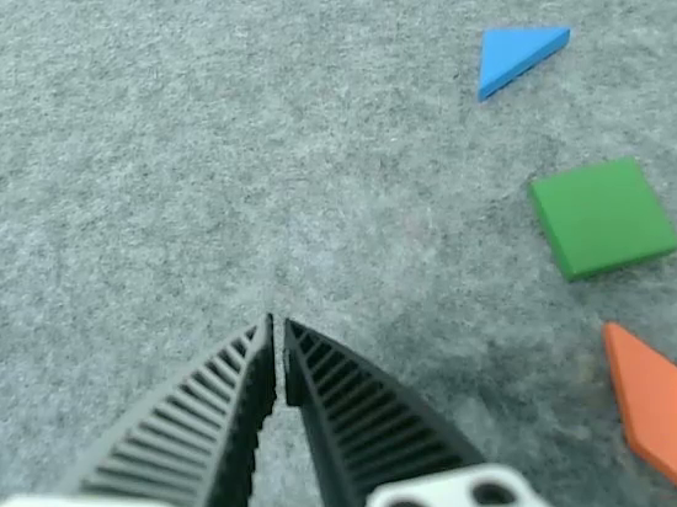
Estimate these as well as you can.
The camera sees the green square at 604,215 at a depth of 18.3 centimetres.
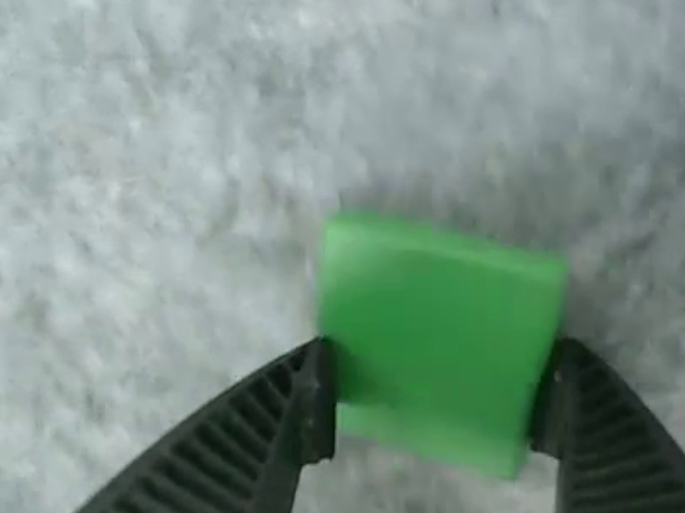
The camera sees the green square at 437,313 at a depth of 11.0 centimetres.
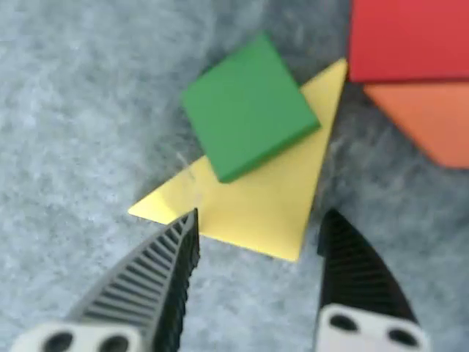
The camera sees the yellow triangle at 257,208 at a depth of 12.4 centimetres.
